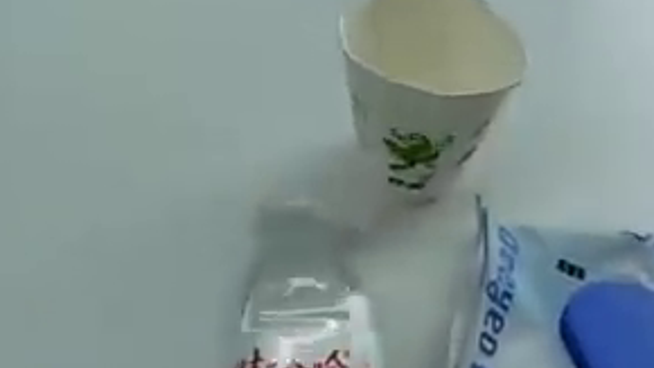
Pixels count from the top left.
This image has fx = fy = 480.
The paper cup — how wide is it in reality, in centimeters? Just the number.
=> 7
